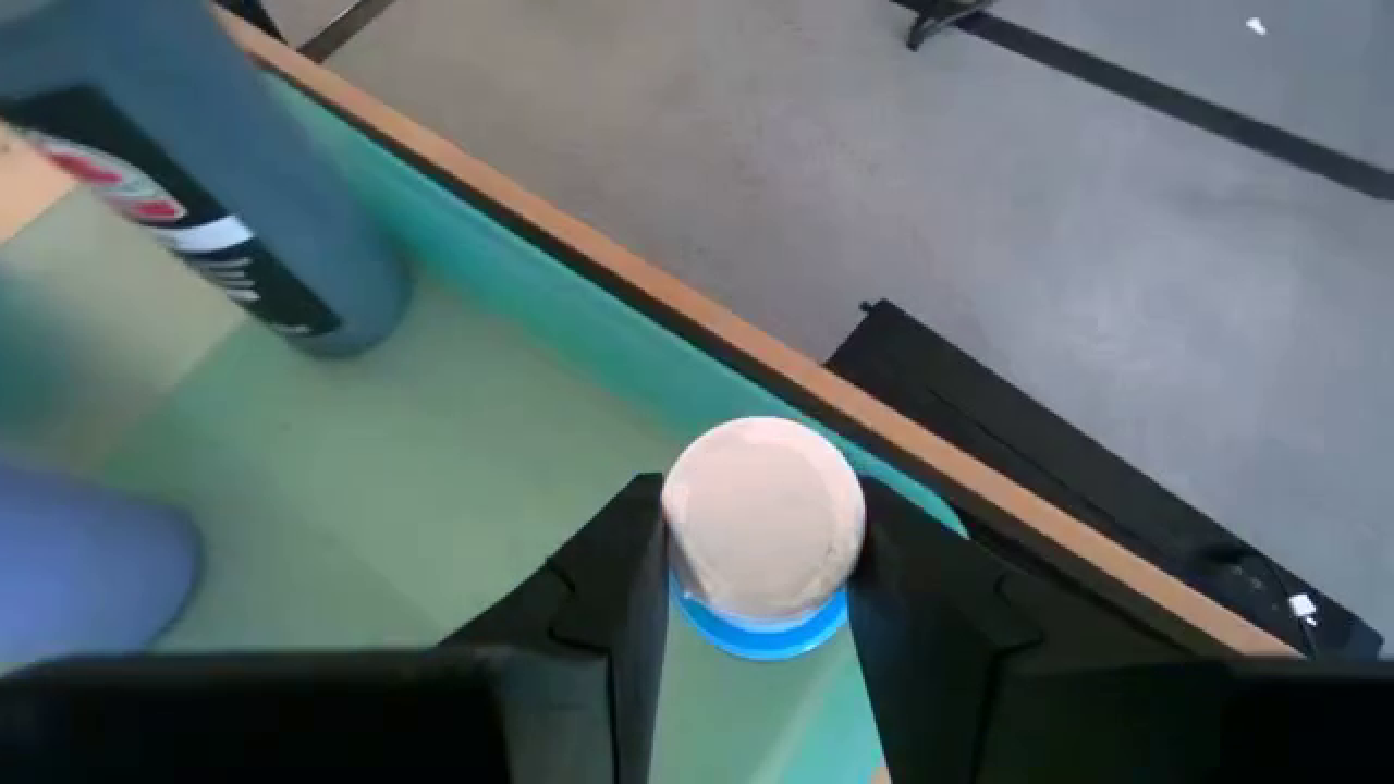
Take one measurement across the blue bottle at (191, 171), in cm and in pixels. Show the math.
True size ~ 4.4 cm
Opposite edges: (148, 226), (261, 82)
Size in the image = sqrt((261 - 148)**2 + (226 - 82)**2) = 183 px
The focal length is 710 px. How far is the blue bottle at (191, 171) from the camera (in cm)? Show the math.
Depth = focal length * true size / size in the image = 710 * 4.4 / 183 = 17.1 cm
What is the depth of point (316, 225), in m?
0.201
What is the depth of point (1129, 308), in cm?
116.7
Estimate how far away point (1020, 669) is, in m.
0.058
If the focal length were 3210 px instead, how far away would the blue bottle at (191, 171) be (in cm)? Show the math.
Depth = focal length * true size / size in the image = 3210 * 4.4 / 183 = 77.2 cm
